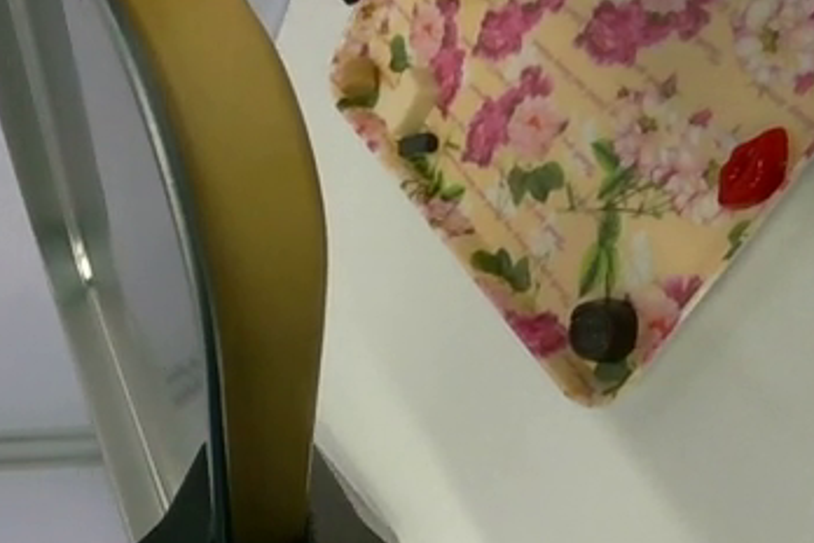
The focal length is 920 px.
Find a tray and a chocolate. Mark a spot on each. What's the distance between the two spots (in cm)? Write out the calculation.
Tray: pixel (602, 78), depth: about 39.8 cm
Chocolate: pixel (602, 324), depth: about 38.4 cm
Difference in the image plane: about 10.7 cm
Depth difference = 39.8 - 38.4 = 1.4 cm
Total distance = sqrt(difference in the image plane^2 + depth difference^2) = sqrt(10.7^2 + 1.4^2) = 10.8 cm
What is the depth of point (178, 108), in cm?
8.1
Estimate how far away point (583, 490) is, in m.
0.412
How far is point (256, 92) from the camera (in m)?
0.082
